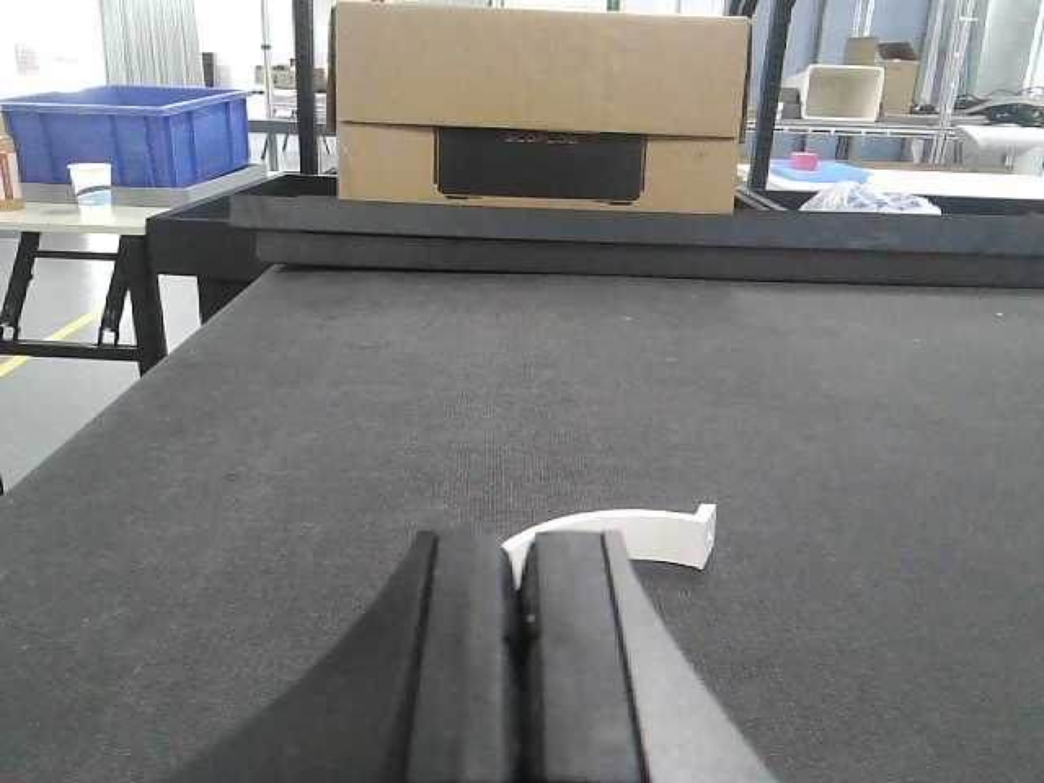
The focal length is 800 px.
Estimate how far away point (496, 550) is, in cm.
9.9
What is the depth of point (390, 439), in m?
0.52
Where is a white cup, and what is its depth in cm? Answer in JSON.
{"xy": [90, 181], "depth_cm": 133.7}
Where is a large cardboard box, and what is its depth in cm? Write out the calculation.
Position in the image: (539, 74)
Endpoints: (334, 100), (741, 117)
Apparent size = √((741 − 334)² + (117 − 100)²) = 407 px
Actual size ≈ 45.5 cm
Depth = focal length × actual size / apparent size = 800 × 45.5 / 407 = 89.4 cm
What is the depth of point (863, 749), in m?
0.29
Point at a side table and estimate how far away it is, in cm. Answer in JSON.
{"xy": [137, 216], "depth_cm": 131.8}
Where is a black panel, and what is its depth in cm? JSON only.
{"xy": [539, 163], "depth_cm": 91.6}
